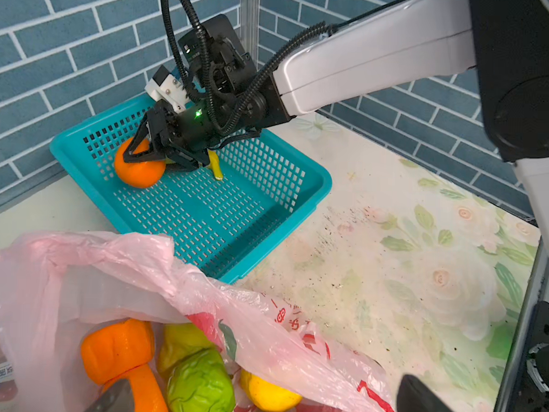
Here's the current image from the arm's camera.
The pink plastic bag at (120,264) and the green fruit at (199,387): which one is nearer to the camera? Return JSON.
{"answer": "pink plastic bag"}
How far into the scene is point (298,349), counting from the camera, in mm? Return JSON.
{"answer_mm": 267}
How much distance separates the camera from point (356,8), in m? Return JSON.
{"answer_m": 0.610}
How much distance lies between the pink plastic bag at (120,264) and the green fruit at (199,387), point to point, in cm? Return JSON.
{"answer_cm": 16.2}
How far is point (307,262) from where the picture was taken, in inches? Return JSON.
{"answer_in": 18.9}
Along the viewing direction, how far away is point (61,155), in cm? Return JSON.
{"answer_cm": 42.8}
